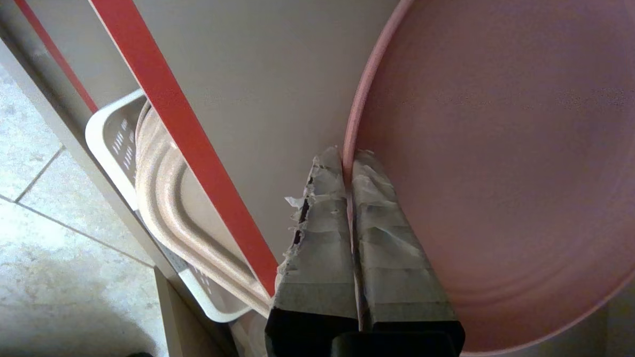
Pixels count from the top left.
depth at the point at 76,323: 0.572 meters
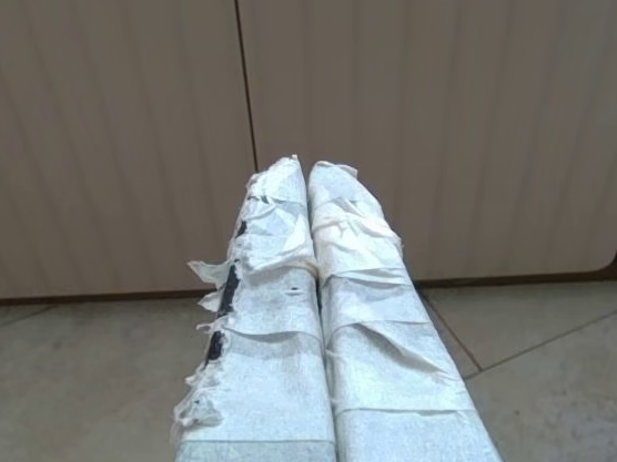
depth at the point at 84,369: 0.874 meters
